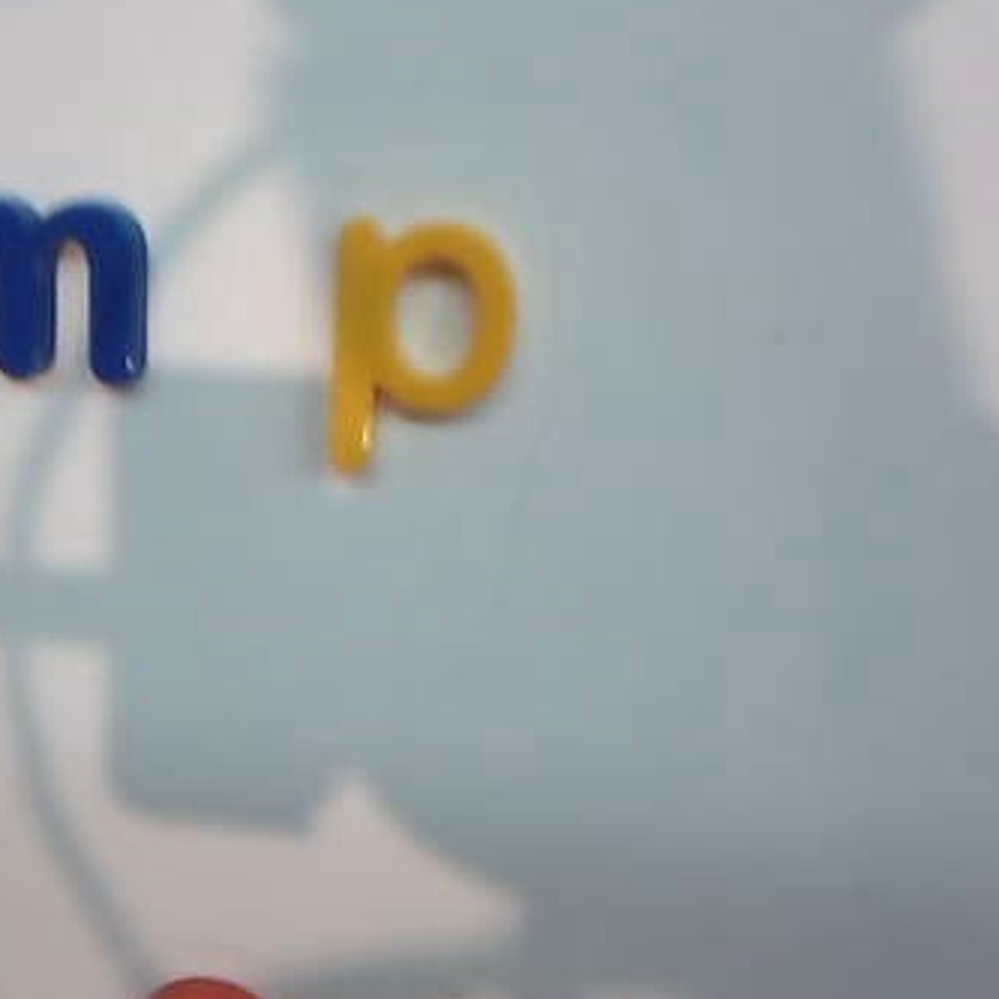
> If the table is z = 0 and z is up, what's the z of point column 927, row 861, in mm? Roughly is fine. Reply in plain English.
Its height is 0 millimeters.
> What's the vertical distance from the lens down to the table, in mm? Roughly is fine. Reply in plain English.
The camera is at 175 millimeters.
